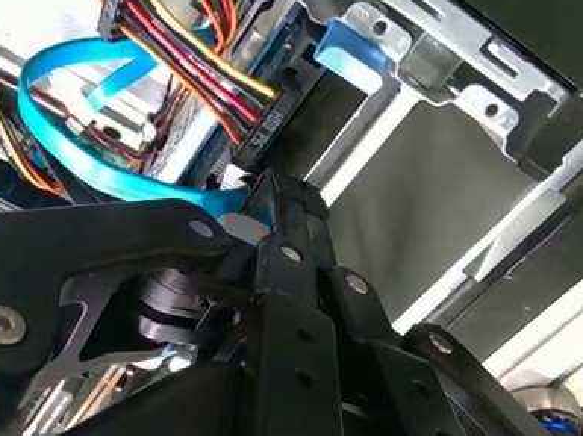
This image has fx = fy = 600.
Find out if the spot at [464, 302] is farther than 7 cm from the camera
Yes

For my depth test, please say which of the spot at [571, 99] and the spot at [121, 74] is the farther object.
spot at [121, 74]

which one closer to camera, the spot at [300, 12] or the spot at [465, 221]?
spot at [300, 12]

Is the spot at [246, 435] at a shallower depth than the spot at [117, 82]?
Yes

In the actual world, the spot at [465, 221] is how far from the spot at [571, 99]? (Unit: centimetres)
5.2

